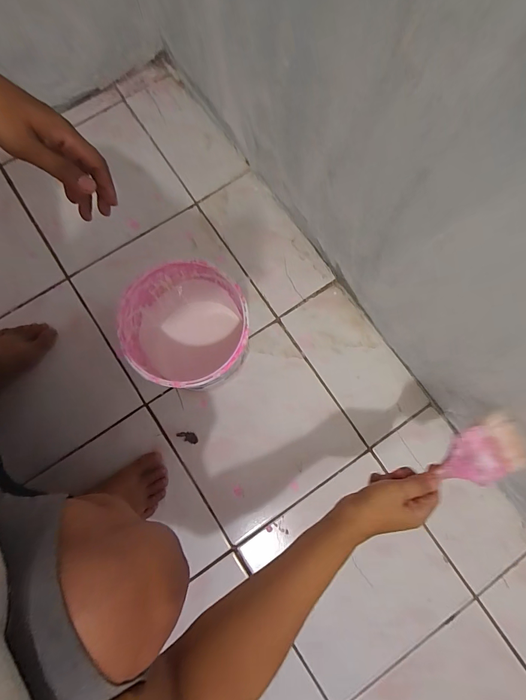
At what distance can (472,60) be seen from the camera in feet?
0.885

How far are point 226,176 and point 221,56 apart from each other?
0.631 feet

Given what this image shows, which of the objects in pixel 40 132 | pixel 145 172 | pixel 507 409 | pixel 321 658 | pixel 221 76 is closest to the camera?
pixel 40 132

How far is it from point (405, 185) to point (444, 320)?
0.179m

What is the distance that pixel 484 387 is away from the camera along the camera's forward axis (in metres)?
0.478

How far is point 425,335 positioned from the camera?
524 mm

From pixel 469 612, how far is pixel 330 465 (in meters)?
0.341

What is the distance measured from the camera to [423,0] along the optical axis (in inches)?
10.64

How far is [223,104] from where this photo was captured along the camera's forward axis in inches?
26.74

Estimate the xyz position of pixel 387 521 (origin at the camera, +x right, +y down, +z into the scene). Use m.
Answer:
(0.148, 0.204, 0.405)

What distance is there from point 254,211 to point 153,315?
0.989ft

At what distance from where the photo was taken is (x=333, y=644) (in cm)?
57.2

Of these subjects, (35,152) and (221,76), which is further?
(221,76)

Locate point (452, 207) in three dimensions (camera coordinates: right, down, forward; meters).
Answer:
(0.195, -0.147, 0.352)

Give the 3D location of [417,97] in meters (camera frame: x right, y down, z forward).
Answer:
(0.147, -0.240, 0.324)

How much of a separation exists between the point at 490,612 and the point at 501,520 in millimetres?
157

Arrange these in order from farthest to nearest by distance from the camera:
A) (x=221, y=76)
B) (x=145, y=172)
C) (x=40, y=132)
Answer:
(x=145, y=172), (x=221, y=76), (x=40, y=132)

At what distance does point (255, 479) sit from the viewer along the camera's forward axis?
24.34 inches

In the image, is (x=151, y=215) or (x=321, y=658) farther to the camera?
(x=151, y=215)

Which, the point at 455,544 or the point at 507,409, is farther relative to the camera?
the point at 455,544

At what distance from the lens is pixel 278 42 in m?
0.429

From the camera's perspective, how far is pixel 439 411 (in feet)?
2.085

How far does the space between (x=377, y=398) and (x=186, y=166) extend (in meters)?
0.621
